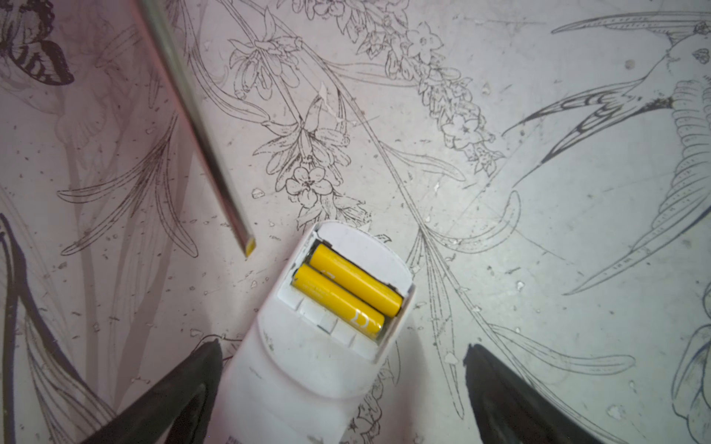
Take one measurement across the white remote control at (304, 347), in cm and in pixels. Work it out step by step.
Actual size ≈ 5.6 cm
Endpoints: (254, 319), (372, 386)
Size in the image = sqrt((372 - 254)^2 + (386 - 319)^2) = 136 px
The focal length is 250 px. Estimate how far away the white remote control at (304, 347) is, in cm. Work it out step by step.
Distance from the camera = focal length * actual size / size in the image = 250 * 5.6 / 136 = 10.3 cm
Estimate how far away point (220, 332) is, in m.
0.12
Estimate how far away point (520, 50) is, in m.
0.14
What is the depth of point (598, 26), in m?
0.14
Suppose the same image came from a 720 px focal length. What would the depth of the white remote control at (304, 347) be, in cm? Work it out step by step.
Distance from the camera = focal length * actual size / size in the image = 720 * 5.6 / 136 = 29.6 cm
